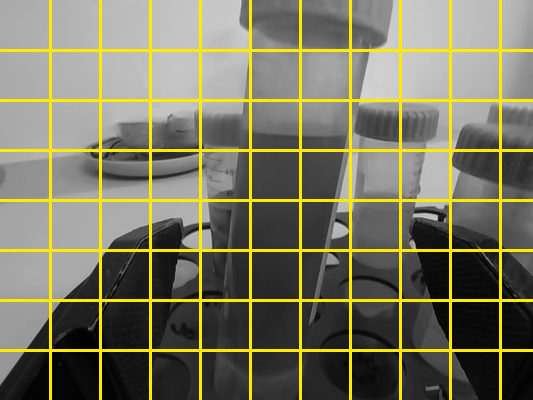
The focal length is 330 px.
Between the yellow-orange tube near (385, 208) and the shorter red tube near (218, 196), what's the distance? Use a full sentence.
The yellow-orange tube near (385, 208) and the shorter red tube near (218, 196) are 7.6 centimeters apart.
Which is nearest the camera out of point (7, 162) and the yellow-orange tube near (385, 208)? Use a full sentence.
Comparing how far point (7, 162) and the yellow-orange tube near (385, 208) are from the camera, the nearer is the yellow-orange tube near (385, 208).
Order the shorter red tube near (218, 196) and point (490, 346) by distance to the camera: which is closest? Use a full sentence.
Between the shorter red tube near (218, 196) and point (490, 346), the one more in the foreground is point (490, 346).
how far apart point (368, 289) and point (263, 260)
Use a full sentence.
Point (263, 260) lies at a distance from point (368, 289) of about 8.5 centimeters.
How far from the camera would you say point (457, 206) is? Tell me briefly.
The z-distance from the camera to point (457, 206) is 10.6 centimeters.
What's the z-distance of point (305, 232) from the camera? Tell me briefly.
The range from the camera to point (305, 232) is 8.5 centimeters.
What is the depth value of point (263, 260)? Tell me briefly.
In camera coordinates, point (263, 260) has a depth of 8.8 centimeters.
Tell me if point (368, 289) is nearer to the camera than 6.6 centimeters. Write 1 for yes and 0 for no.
0
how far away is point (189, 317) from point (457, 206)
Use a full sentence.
The real-world distance between point (457, 206) and point (189, 317) is approximately 11.4 centimeters.
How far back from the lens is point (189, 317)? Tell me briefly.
The range from the camera to point (189, 317) is 14.4 centimeters.
